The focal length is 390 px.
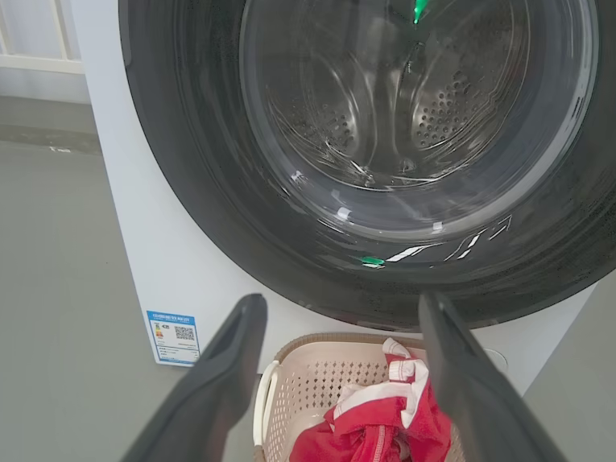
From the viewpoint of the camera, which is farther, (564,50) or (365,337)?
(365,337)

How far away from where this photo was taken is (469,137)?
414 mm

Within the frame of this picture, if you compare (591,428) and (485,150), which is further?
(591,428)

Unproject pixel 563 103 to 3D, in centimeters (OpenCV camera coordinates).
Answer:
(24.7, -12.4, 36.7)

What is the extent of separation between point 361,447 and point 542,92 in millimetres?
436

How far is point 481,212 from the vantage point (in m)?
0.426

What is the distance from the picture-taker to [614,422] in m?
0.606

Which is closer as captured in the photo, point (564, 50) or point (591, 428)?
point (564, 50)

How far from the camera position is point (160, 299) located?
1.790 feet

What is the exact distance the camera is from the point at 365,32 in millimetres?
370

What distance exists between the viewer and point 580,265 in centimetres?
38.8

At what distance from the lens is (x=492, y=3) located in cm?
35.2

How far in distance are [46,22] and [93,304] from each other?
877 mm

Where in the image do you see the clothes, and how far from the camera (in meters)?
(382,451), 0.431 meters

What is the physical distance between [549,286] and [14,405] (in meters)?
0.667

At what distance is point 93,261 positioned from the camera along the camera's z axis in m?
0.748

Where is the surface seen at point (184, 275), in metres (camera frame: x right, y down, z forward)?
(-0.160, 0.060, 0.525)

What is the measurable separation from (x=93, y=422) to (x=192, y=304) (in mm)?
191
